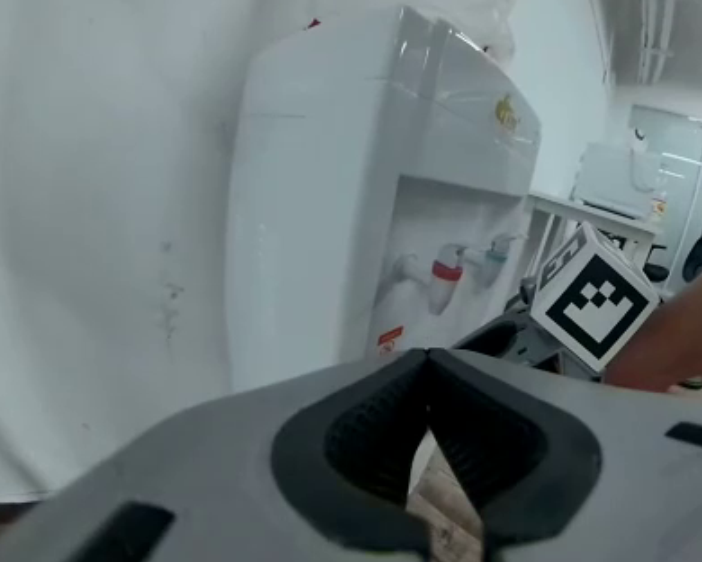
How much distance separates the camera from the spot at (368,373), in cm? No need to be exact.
About 9 cm

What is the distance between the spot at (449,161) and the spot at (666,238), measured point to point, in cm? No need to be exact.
About 391 cm

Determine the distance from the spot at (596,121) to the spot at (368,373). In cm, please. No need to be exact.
About 275 cm

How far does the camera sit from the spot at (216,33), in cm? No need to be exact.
About 23 cm

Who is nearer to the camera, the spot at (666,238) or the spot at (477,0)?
The spot at (477,0)

